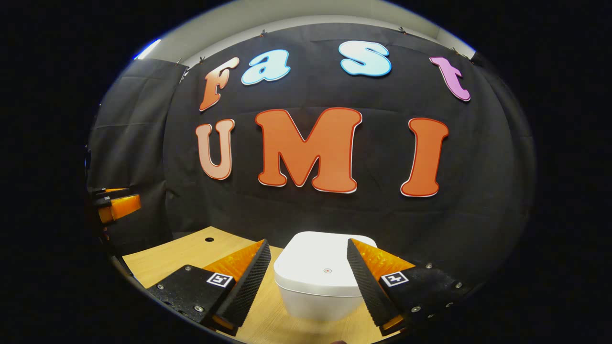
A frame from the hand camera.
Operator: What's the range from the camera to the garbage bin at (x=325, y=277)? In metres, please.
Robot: Looks like 0.182 metres.
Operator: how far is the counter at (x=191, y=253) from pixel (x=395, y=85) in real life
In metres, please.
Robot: Around 1.042 metres, point to point.
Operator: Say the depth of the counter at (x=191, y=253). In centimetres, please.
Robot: It's roughly 41.9 centimetres from the lens.
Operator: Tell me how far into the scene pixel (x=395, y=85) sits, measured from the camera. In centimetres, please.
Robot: About 34.8 centimetres.
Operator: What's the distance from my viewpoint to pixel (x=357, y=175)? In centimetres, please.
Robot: I'd estimate 43.5 centimetres.
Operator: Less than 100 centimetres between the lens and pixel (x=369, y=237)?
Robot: Yes
